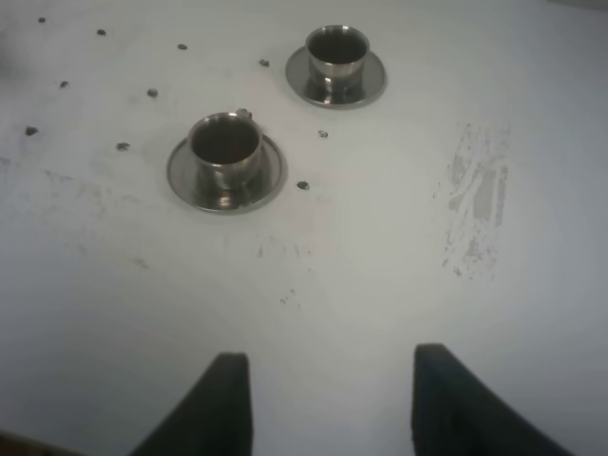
viewer distance to the surface at <109, 338>:
39.2 cm
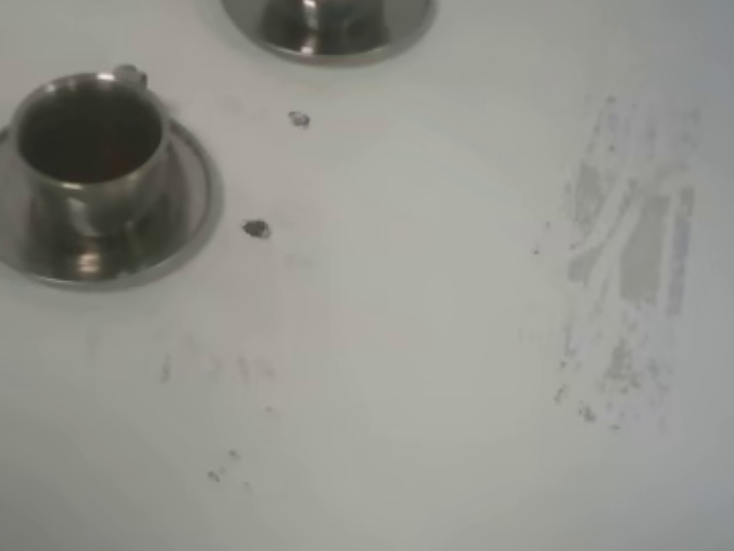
viewer distance to the surface at <367, 88>:
53.2 cm
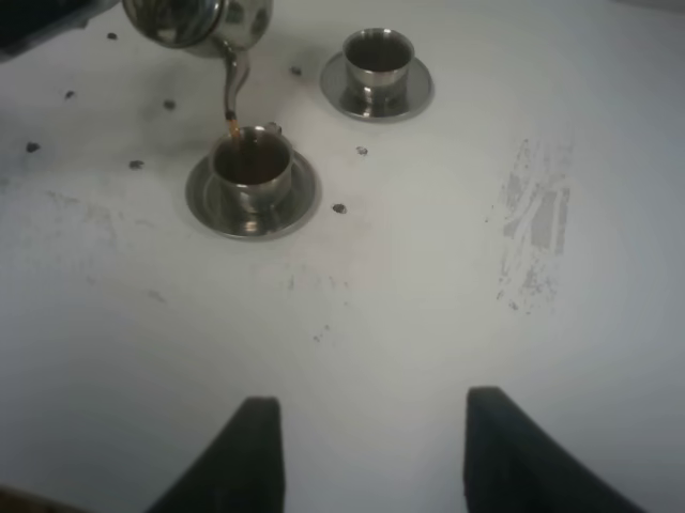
viewer distance to the surface at <119, 187>:
48.3 cm
